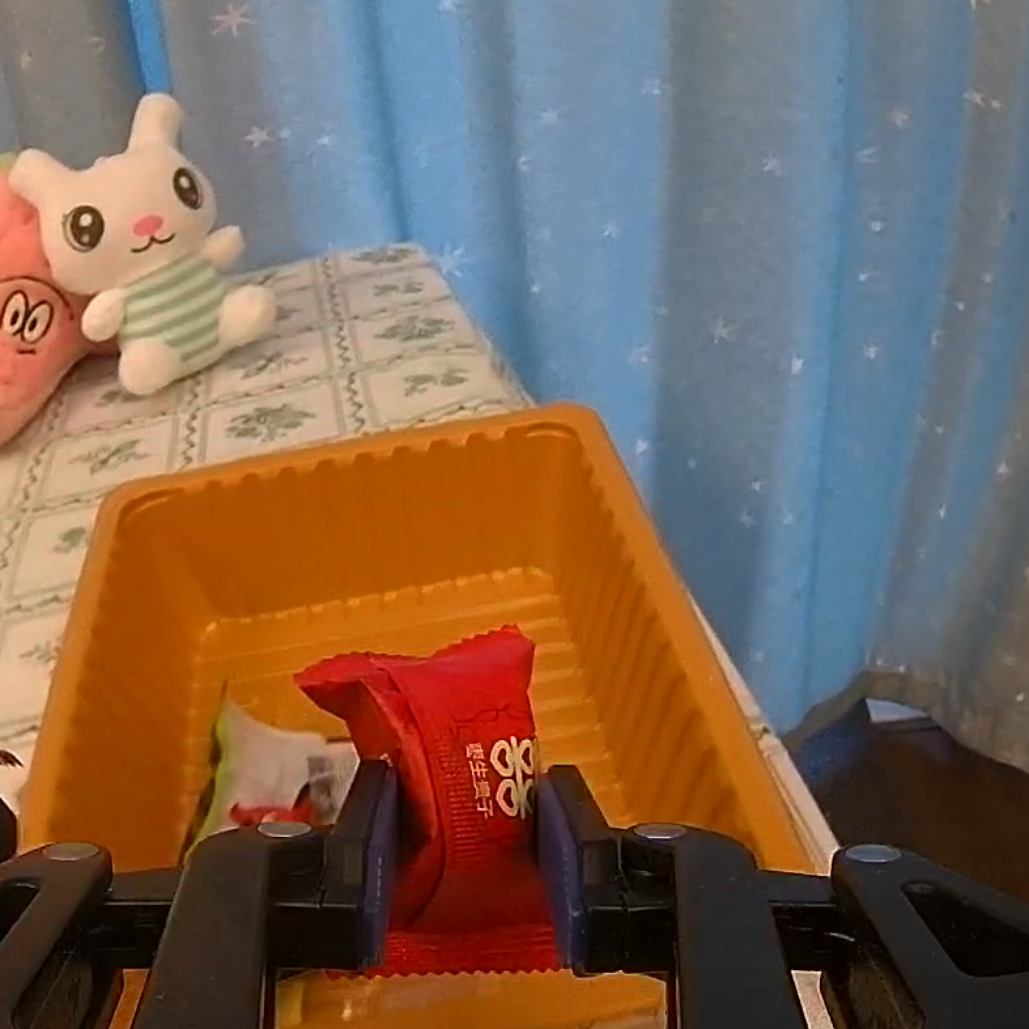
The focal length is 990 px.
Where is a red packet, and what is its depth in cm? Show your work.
Location: (451, 721)
Edges: (414, 657), (438, 970)
Size in pixels = √((438 - 414)² + (970 - 657)²) = 314 px
Real size ≈ 4.8 cm
Distance = focal length × real size / size in pixels = 990 × 4.8 / 314 = 15.1 cm
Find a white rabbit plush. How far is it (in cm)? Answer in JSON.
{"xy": [124, 225], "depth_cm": 57.5}
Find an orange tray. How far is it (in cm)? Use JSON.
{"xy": [219, 578], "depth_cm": 42.8}
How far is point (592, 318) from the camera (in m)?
0.914
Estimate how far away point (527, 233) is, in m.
0.862
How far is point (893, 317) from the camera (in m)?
0.898
